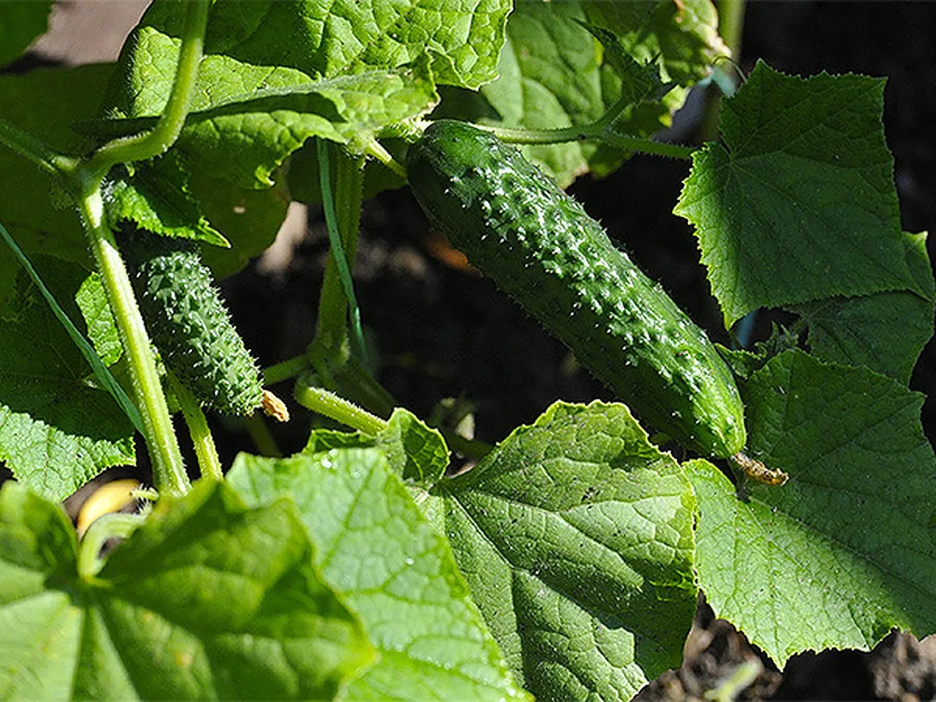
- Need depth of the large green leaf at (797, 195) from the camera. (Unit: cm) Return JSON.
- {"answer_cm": 44.4}
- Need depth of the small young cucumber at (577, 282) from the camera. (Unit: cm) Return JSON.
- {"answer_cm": 41.7}
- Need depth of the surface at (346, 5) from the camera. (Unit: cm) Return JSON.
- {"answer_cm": 42.4}
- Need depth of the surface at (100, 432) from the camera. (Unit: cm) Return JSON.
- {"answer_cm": 40.7}
